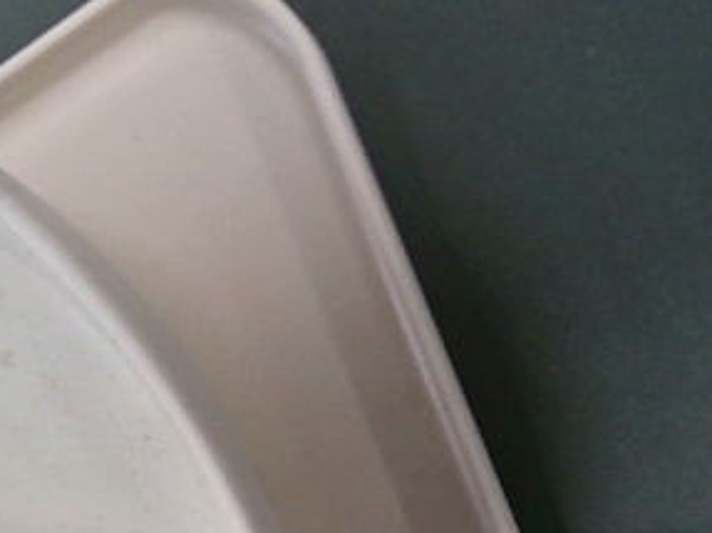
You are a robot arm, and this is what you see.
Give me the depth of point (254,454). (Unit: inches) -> 7.8
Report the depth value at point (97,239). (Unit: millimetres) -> 213
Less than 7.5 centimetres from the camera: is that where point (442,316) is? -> No.
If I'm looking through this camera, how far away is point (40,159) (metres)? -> 0.219
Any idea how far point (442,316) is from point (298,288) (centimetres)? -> 3.0
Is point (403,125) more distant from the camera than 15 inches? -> No.
